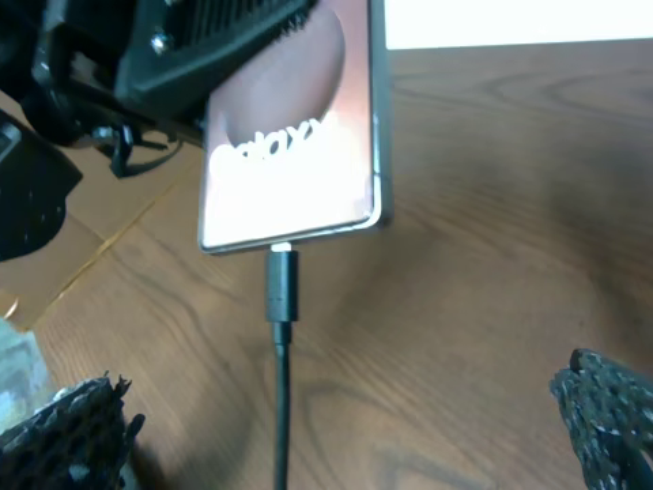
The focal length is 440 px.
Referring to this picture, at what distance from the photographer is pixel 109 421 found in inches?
3.64

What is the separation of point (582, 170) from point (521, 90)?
176 mm

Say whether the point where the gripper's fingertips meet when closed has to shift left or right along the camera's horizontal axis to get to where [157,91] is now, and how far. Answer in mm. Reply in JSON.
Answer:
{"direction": "left", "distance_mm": 64}

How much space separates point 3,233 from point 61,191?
3.5 cm

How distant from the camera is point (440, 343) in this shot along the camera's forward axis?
0.397 metres

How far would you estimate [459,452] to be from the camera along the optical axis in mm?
334

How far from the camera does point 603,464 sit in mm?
72

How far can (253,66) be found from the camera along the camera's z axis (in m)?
0.160

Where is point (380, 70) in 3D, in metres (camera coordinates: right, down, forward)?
(0.016, -0.051, 0.129)

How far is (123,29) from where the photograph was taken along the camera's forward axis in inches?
7.11

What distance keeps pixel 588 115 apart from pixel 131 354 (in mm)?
637

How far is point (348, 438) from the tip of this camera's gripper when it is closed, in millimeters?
315

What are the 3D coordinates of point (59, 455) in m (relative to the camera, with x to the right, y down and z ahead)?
(-0.047, 0.037, 0.076)

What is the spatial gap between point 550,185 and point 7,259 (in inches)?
18.16

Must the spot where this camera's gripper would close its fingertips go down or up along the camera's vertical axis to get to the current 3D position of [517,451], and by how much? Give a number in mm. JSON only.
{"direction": "down", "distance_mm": 114}

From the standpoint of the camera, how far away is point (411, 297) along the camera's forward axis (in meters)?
0.444

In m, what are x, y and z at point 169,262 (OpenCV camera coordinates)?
(-0.249, 0.027, 0.698)

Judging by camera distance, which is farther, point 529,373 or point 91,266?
point 91,266

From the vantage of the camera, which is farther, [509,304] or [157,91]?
[509,304]

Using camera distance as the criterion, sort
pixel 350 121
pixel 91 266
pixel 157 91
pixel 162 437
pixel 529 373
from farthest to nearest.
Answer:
pixel 91 266 > pixel 162 437 > pixel 529 373 > pixel 157 91 > pixel 350 121

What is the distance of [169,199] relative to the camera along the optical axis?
84.5 centimetres

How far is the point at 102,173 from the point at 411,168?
543mm

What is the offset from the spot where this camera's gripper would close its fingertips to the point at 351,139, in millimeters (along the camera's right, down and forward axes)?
(8, -65, 33)

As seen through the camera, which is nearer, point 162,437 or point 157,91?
point 157,91

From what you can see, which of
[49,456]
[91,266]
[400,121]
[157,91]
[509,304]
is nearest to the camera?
[49,456]

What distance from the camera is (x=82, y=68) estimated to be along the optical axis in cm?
17.2
